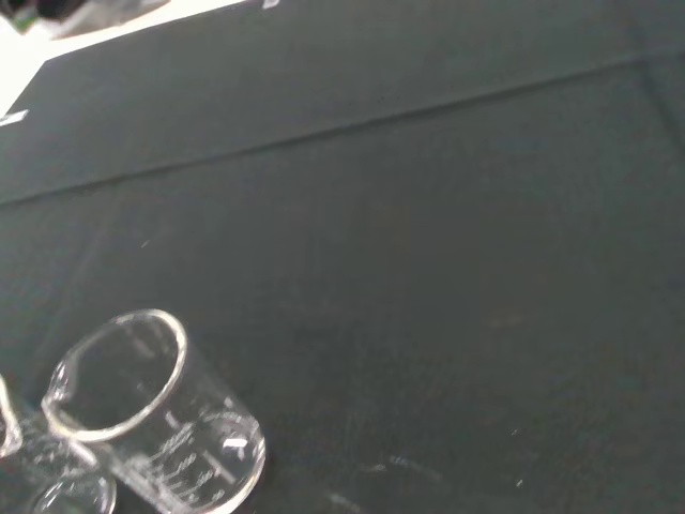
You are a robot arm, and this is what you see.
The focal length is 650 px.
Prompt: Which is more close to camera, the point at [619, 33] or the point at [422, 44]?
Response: point at [619, 33]

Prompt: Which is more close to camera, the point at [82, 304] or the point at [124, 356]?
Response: point at [124, 356]

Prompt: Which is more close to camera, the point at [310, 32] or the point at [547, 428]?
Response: point at [547, 428]

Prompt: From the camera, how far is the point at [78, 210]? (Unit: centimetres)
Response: 58.6

